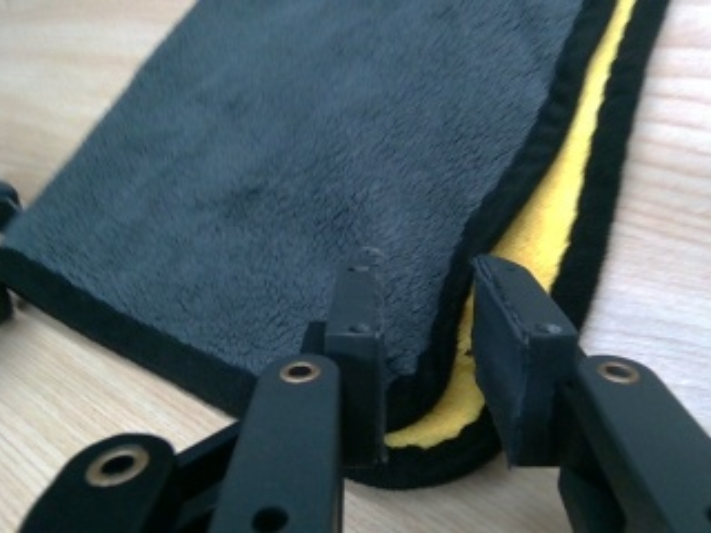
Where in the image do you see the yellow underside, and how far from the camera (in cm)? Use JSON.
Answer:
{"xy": [554, 200], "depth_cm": 11.2}

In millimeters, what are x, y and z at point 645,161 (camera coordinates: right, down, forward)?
(79, -29, 125)

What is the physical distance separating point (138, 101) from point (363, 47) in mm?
108

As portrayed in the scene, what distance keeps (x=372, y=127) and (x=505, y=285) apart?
0.09 m

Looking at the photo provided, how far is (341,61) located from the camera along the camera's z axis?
18.1 cm

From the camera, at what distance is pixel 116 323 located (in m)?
0.16

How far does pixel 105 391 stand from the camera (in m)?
0.16

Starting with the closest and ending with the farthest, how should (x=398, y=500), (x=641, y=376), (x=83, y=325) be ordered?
(x=641, y=376), (x=398, y=500), (x=83, y=325)

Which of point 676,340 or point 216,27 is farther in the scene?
point 216,27

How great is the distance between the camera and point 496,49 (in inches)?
6.18

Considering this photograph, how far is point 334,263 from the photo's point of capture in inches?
5.09

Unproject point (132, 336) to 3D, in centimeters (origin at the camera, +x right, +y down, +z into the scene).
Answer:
(-6.9, 2.2, 15.5)

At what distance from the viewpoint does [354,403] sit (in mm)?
74

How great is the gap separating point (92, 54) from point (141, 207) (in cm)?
15.7

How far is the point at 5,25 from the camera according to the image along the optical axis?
36.1cm

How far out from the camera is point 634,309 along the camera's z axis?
0.356 ft

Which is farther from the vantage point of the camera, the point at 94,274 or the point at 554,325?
the point at 94,274

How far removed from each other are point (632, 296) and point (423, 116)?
81 mm
